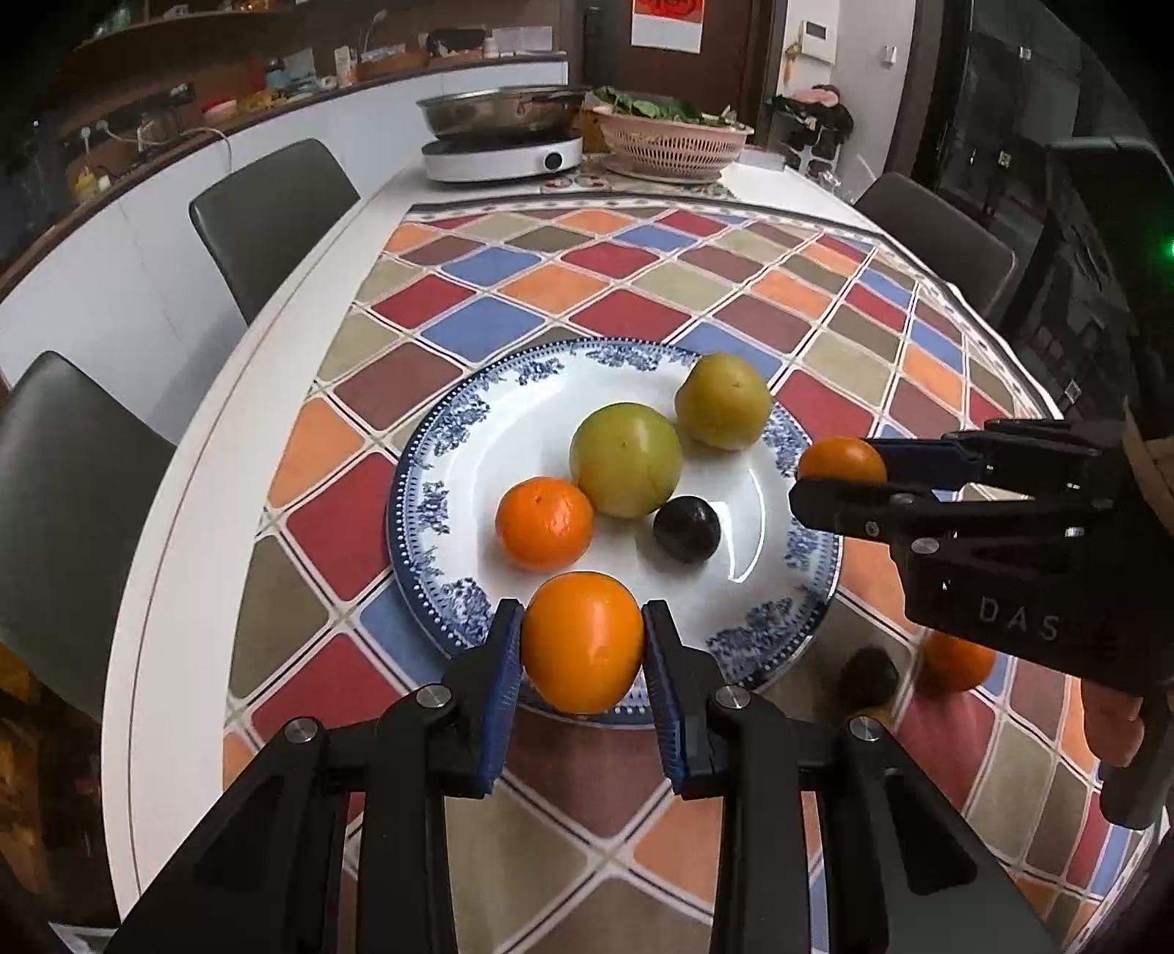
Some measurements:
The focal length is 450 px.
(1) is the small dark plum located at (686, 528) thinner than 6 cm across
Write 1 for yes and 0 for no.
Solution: 1
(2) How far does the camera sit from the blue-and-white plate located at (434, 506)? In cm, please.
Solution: 20.0 cm
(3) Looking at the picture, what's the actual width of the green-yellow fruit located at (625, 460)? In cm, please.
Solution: 4.8 cm
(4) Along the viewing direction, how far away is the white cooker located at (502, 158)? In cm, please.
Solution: 47.1 cm
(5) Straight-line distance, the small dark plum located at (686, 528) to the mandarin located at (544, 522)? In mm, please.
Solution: 58 mm
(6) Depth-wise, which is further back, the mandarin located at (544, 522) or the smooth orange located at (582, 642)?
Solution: the mandarin
